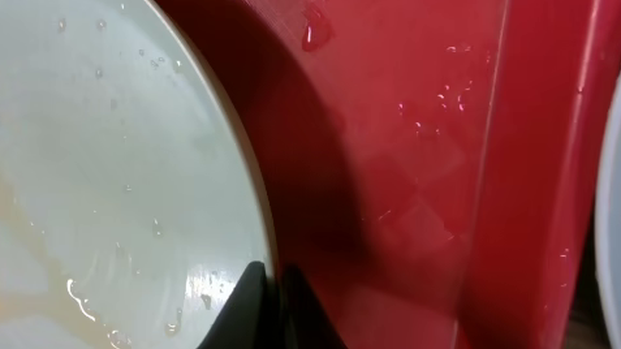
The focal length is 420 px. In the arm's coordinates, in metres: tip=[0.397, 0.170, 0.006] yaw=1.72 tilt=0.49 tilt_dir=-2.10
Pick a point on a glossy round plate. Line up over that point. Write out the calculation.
Glossy round plate: at (64, 214)
Going straight down, the gripper lands at: (294, 256)
Gap right in the picture: about -0.075 m
Gap up in the picture: about 0.002 m
Picture right, in the arm's axes = (cos(yaw), sin(yaw)) = (cos(1.72), sin(1.72)) = (-0.149, 0.989)
Picture up, in the arm's axes = (-sin(yaw), cos(yaw)) = (-0.989, -0.149)
Move = gap right * picture right + gap up * picture up = -0.075 * (-0.149, 0.989) + 0.002 * (-0.989, -0.149) = (0.009, -0.074) m
Goal = tip + move = (0.397, 0.170) + (0.009, -0.074) = (0.406, 0.096) m
Distance to move = sqrt(0.009^2 + (-0.074)^2) = 0.075 m
Lined up before moving (within 0.02 m)? 0.075 >= 0.02, so no
